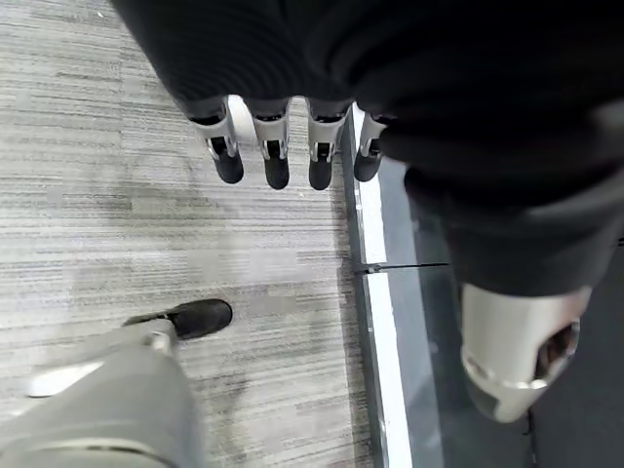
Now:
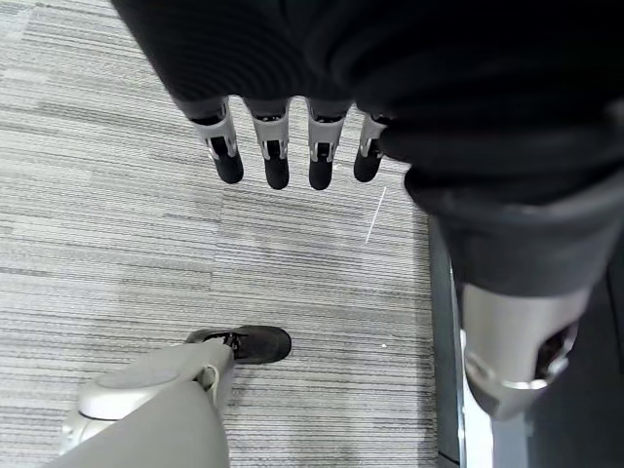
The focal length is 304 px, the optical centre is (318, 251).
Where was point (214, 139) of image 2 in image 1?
on the gripper
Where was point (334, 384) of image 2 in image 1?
[259, 227]
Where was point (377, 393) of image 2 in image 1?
[299, 232]
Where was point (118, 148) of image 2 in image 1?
out of view
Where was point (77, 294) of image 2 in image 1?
out of view
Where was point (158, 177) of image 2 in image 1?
[45, 36]
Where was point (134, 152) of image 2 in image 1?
[15, 12]
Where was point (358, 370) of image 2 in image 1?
[280, 215]
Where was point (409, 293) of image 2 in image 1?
hidden
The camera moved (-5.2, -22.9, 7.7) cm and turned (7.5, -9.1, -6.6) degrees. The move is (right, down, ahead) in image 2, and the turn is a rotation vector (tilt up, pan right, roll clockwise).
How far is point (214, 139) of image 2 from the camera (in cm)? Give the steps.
Same point in image 1: it moves with the camera, so can't triangulate
Depth by eye ≈ 15.6 cm
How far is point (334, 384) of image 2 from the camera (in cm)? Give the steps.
Same point in image 1: (259, 227)
Lens distortion: small
With the camera's turn undone = (259, 227) rotated by (-7.5, 9.1, 6.6) degrees = (309, 263)
Shift in y = 263 - 384 = -121 px
Pixels from centre = 263 - 251 = 12 px
Depth = (focal length × move down - pixels from centre × move ahead) / shift = (304 × (-22.9) - 12 × 7.7) / (-121) = (-6961.6 - 92.4) / (-121) = -7054 / (-121) = 58.3 cm
